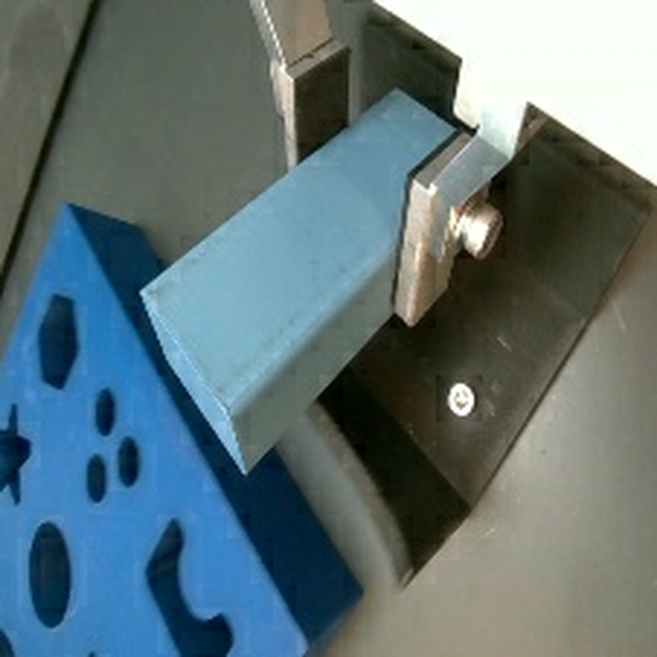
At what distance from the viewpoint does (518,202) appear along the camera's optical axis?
16.6cm

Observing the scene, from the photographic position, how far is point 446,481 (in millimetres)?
186

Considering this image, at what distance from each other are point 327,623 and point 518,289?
0.126 metres

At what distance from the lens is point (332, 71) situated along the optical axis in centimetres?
14.0

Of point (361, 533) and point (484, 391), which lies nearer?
point (484, 391)

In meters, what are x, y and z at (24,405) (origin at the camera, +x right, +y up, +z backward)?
(-0.184, -0.035, -0.275)

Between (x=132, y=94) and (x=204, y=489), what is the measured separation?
230 millimetres

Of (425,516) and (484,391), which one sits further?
(484,391)

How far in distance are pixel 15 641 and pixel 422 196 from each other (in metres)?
0.303

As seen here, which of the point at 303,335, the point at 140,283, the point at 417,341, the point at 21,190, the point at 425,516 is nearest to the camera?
the point at 303,335

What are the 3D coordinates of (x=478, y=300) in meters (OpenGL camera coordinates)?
(0.061, 0.008, -0.185)

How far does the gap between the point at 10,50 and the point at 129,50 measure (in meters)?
0.096

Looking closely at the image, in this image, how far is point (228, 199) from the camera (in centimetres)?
26.8

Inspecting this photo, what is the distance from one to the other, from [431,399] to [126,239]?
7.97 inches

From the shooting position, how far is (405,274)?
127 mm

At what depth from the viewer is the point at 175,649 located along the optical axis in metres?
0.202

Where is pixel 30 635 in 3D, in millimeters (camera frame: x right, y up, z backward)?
(-170, -131, -258)

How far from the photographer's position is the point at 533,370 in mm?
173

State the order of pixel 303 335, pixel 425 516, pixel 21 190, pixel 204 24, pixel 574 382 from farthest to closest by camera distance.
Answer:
pixel 21 190, pixel 204 24, pixel 574 382, pixel 425 516, pixel 303 335

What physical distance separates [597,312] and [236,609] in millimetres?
167

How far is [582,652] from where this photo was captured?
16.5cm

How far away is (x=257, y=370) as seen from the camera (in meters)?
0.111

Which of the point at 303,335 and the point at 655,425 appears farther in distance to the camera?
the point at 655,425
